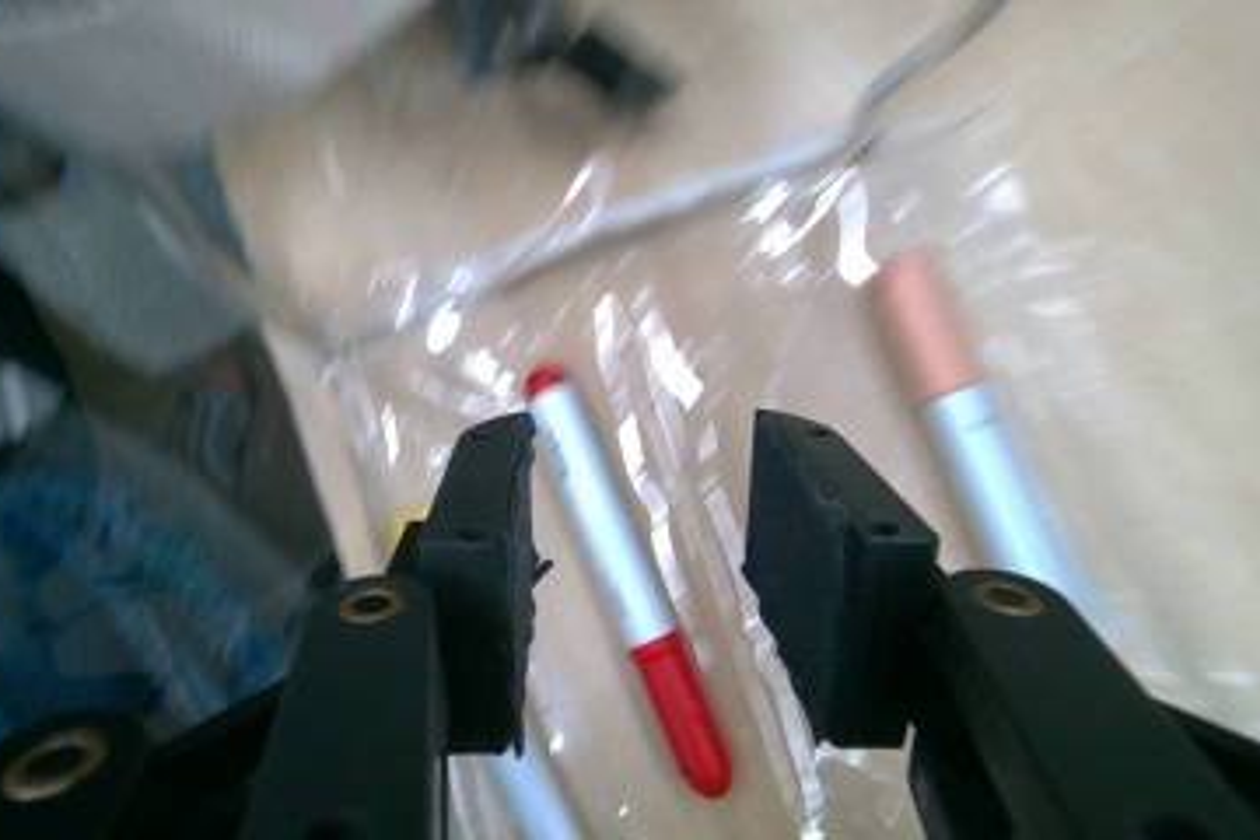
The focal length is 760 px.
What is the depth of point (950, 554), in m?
0.230
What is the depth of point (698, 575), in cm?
23.6
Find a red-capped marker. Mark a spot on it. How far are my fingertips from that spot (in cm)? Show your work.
Where the fingertips would meet: at (636, 464), depth ~ 11.2 cm
Red-capped marker: at (656, 642), depth ~ 22.2 cm
Forward = object depth - fingertip depth = 22.2 - 11.2 = 11.0 cm
Right of the fingertips ~ 1.5 cm
Down from the fingertips ~ 5.9 cm
Total distance = sqrt(forward**2 + right**2 + down**2) = sqrt(11.0**2 + 1.5**2 + 5.9**2) = 12.6 cm
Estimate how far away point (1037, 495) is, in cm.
22.8
